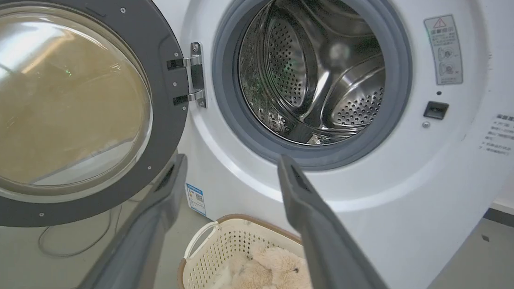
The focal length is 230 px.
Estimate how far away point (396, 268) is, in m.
0.405
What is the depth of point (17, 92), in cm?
30.6
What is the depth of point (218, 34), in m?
0.434
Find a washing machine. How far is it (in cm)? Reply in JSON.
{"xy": [352, 76], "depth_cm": 66.0}
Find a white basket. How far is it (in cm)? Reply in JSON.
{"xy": [238, 230], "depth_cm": 59.7}
